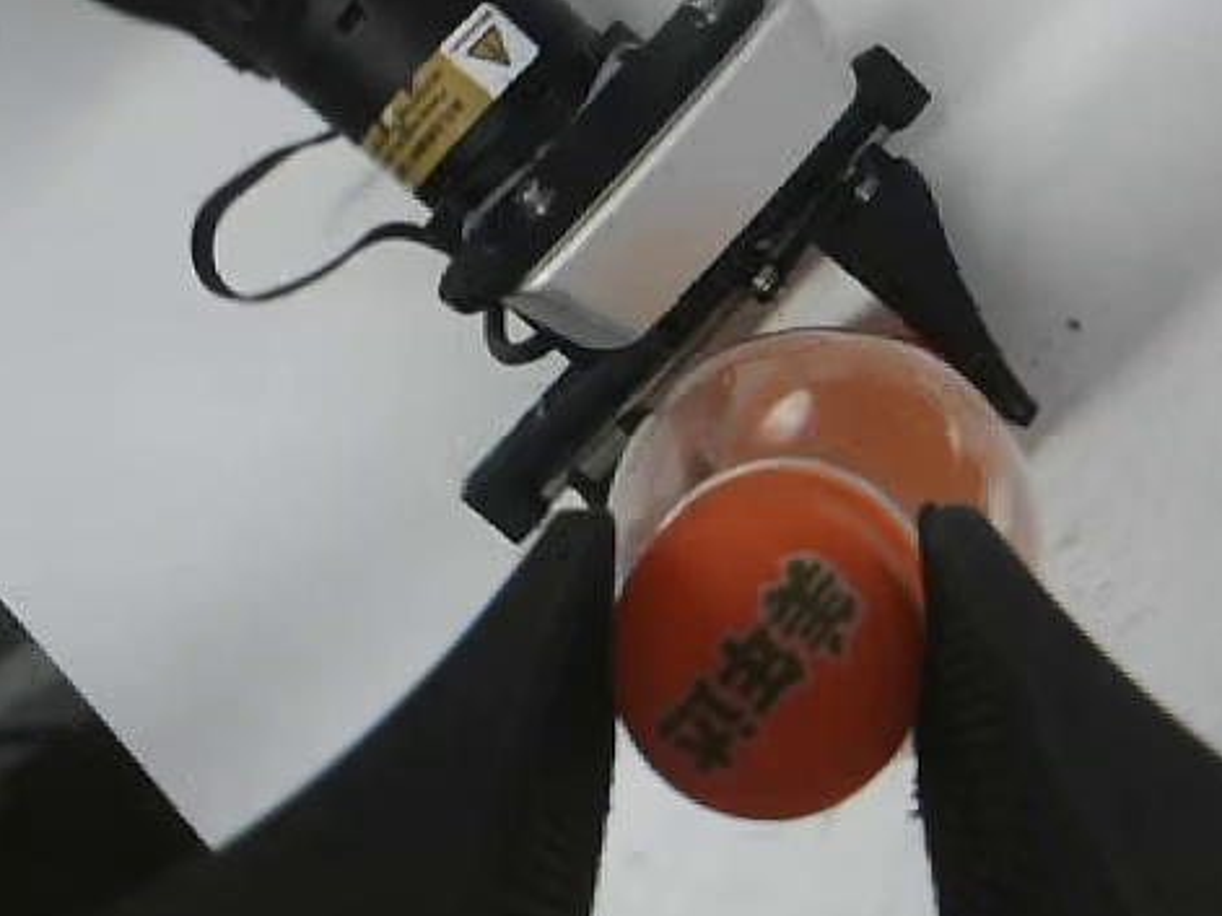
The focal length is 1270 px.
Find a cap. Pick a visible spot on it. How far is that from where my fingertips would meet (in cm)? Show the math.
Where the fingertips would meet: at (771, 612), depth ~ 12.1 cm
Cap: at (771, 642), depth ~ 11.3 cm
Ahead = object depth - fingertip depth = 11.3 - 12.1 = -0.8 cm
Right of the fingertips ~ 0.0 cm
Down from the fingertips ~ 0.1 cm
Straight-line distance = sqrt(ahead**2 + right**2 + down**2) = sqrt((-0.8)**2 + 0.0**2 + 0.1**2) = 0.8 cm
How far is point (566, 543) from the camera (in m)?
0.108
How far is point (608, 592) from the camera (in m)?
0.105
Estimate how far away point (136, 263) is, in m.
0.385
